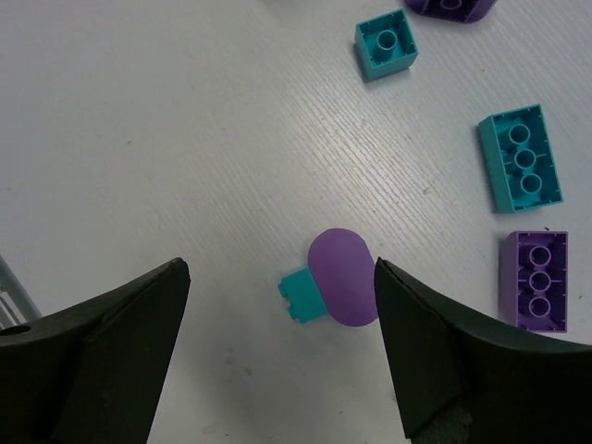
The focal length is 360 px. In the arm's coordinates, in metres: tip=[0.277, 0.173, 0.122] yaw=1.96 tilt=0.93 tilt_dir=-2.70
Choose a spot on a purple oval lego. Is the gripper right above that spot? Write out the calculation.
Purple oval lego: at (339, 258)
Going straight down, the gripper lands at: (297, 256)
Offset right in the image ≈ 0.029 m
Offset up in the image ≈ 0.001 m
Image right, in the arm's axes = (cos(yaw), sin(yaw)) = (cos(1.96), sin(1.96)) = (-0.379, 0.925)
Image up, in the arm's axes = (-sin(yaw), cos(yaw)) = (-0.925, -0.379)
Move = offset right × image right + offset up × image up = 0.029 × (-0.379, 0.925) + 0.001 × (-0.925, -0.379) = (-0.012, 0.026) m
New position = tip + move = (0.277, 0.173) + (-0.012, 0.026) = (0.265, 0.199) m
Distance to move = √((-0.012)² + 0.026²) = 0.029 m
Lined up (within 0.02 m)? 0.029 ≥ 0.02, so no
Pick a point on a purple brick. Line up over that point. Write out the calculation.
Purple brick: at (533, 277)
Going straight down, the gripper lands at: (297, 256)
Offset right in the image ≈ 0.155 m
Offset up in the image ≈ -0.010 m
Image right, in the arm's axes = (cos(yaw), sin(yaw)) = (cos(1.96), sin(1.96)) = (-0.379, 0.925)
Image up, in the arm's axes = (-sin(yaw), cos(yaw)) = (-0.925, -0.379)
Move = offset right × image right + offset up × image up = 0.155 × (-0.379, 0.925) + (-0.010) × (-0.925, -0.379) = (-0.049, 0.147) m
New position = tip + move = (0.277, 0.173) + (-0.049, 0.147) = (0.228, 0.320) m
Distance to move = √((-0.049)² + 0.147²) = 0.155 m
Lined up before the move (within 0.02 m)? 0.155 ≥ 0.02, so no
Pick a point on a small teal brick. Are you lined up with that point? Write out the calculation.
Small teal brick: at (514, 139)
Going straight down, the gripper lands at: (297, 256)
Offset right in the image ≈ 0.144 m
Offset up in the image ≈ 0.080 m
Image right, in the arm's axes = (cos(yaw), sin(yaw)) = (cos(1.96), sin(1.96)) = (-0.379, 0.925)
Image up, in the arm's axes = (-sin(yaw), cos(yaw)) = (-0.925, -0.379)
Move = offset right × image right + offset up × image up = 0.144 × (-0.379, 0.925) + 0.080 × (-0.925, -0.379) = (-0.129, 0.103) m
New position = tip + move = (0.277, 0.173) + (-0.129, 0.103) = (0.148, 0.276) m
Distance to move = √((-0.129)² + 0.103²) = 0.165 m
Lined up (within 0.02 m)? 0.165 ≥ 0.02, so no
